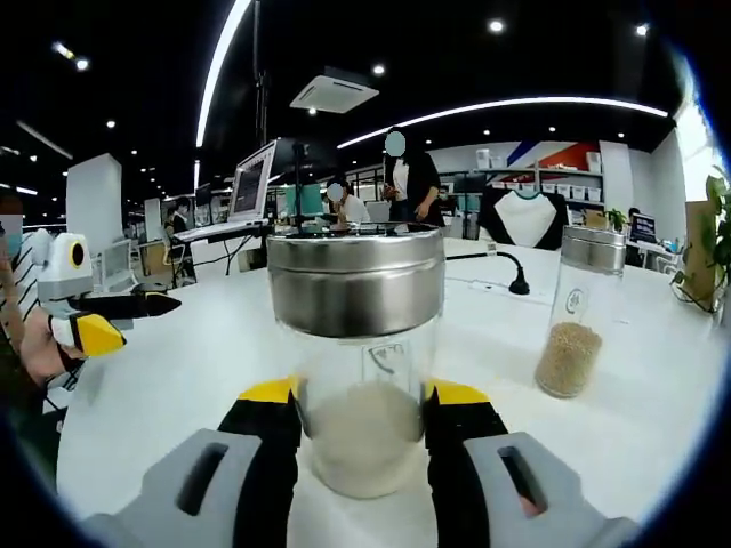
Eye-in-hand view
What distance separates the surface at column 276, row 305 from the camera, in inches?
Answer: I'd estimate 2.7 in.
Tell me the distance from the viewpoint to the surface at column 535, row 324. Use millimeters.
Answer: About 230 mm from the camera.
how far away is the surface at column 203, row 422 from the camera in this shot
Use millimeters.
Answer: I'd say 117 mm.
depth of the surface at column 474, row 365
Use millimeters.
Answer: About 181 mm from the camera.
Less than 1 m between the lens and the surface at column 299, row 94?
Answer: Nope.
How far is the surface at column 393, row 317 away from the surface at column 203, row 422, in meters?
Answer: Somewhere around 0.164 m.
